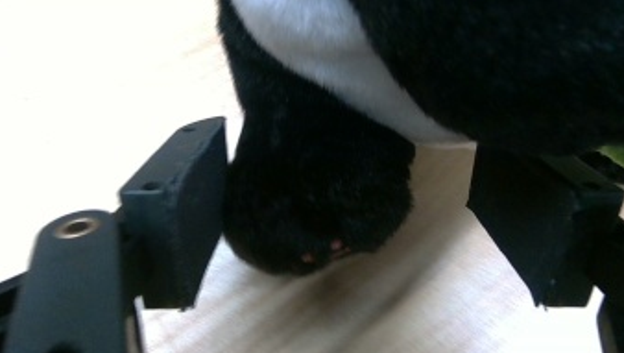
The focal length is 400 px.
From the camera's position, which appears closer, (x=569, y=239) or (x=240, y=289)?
(x=569, y=239)

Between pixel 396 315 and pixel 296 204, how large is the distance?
0.160 feet

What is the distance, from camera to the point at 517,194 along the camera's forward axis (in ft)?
0.279

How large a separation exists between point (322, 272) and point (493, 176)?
0.178 feet

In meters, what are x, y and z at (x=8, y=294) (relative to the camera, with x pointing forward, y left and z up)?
(0.065, 0.048, -0.019)

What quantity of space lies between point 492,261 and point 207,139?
88 millimetres

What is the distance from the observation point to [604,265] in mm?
70

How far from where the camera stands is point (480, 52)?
0.179 feet

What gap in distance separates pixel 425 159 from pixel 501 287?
0.148ft

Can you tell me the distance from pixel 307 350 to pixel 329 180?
0.172 feet

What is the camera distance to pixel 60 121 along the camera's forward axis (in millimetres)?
143

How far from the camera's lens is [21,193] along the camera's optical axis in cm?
13.1

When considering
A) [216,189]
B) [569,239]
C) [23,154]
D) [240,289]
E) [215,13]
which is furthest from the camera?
[215,13]

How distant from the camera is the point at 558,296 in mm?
77

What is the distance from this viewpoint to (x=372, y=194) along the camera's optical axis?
0.272 feet

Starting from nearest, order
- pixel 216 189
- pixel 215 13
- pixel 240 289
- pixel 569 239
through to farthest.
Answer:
1. pixel 569 239
2. pixel 216 189
3. pixel 240 289
4. pixel 215 13

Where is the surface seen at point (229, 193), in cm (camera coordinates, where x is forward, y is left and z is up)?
(9.6, 1.9, -0.4)

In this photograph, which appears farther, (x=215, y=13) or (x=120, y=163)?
(x=215, y=13)

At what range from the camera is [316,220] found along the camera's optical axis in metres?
0.087

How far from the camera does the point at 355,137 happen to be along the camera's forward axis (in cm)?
8.9

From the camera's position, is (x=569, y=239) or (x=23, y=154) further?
(x=23, y=154)

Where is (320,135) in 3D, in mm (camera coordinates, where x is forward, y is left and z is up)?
(89, -2, 9)

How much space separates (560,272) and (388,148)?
0.042 m
